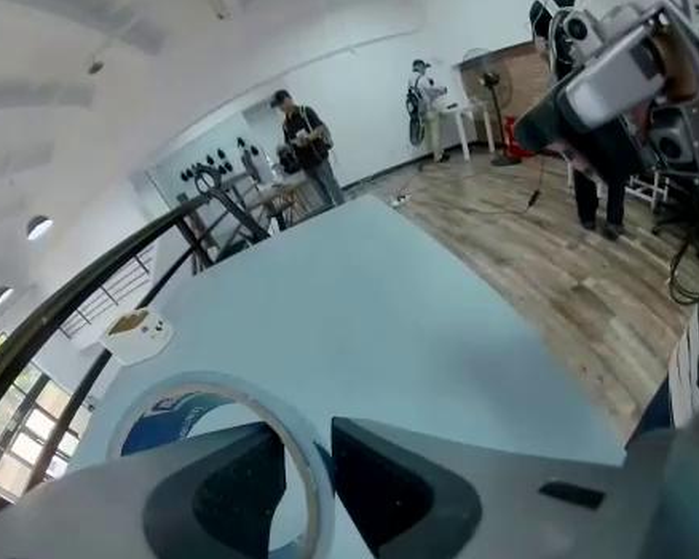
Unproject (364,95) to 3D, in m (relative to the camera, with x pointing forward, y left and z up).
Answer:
(3.675, -0.349, 3.135)

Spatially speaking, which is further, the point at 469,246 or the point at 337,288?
the point at 469,246

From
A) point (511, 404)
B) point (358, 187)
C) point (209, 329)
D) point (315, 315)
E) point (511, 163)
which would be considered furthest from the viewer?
point (358, 187)

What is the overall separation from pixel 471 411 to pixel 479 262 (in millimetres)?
1616

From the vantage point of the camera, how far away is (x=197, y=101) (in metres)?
3.134

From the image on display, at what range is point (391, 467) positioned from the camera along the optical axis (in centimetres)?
6.2

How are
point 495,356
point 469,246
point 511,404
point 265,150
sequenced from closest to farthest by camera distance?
1. point 511,404
2. point 495,356
3. point 469,246
4. point 265,150

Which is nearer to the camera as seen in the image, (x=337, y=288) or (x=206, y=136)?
(x=337, y=288)

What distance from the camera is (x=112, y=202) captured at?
3408 mm

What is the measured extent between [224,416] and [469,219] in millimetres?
2317

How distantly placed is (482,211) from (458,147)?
9.077ft

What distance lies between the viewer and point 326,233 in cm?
65.0

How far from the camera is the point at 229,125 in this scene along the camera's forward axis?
4.371 m

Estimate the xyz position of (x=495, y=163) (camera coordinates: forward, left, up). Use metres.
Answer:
(2.993, -1.996, 1.570)

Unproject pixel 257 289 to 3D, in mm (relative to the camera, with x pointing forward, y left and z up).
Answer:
(527, 210, -22)

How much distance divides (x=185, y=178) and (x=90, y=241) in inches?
105.18

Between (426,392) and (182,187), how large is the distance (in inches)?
256.66

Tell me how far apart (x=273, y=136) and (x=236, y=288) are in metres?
5.341

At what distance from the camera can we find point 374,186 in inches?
155.03

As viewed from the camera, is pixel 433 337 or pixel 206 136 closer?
pixel 433 337

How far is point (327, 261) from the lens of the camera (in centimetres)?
51.2

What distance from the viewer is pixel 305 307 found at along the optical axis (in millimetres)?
404

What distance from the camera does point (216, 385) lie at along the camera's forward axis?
0.282 feet
